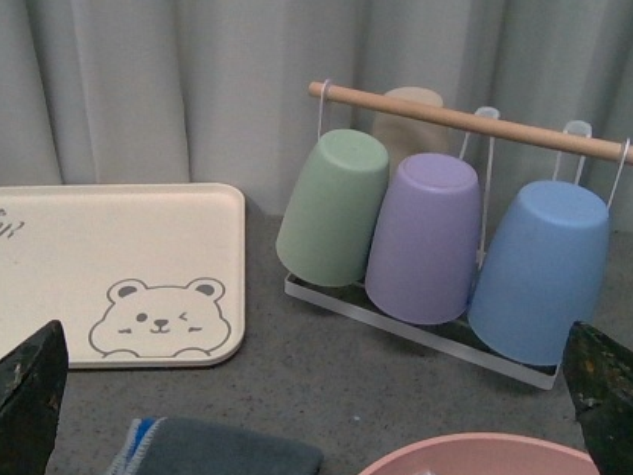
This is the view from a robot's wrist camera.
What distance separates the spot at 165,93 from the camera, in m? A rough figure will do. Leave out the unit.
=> 0.60
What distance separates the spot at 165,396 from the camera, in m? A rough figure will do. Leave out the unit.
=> 0.44
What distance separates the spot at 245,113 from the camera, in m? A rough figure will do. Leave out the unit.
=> 0.61
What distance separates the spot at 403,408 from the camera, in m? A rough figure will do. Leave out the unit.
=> 0.45
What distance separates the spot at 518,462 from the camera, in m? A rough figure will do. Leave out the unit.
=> 0.32
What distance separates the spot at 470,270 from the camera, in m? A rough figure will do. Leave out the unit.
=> 0.44
